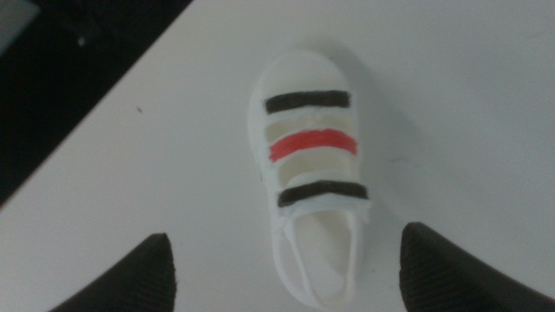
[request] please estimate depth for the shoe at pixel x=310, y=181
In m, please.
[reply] 0.184
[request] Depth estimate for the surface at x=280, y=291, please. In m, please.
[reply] 0.209
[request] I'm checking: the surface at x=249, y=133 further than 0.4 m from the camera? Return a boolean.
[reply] False
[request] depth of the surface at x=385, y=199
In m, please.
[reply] 0.213
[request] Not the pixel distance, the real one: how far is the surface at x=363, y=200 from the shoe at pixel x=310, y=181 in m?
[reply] 0.030
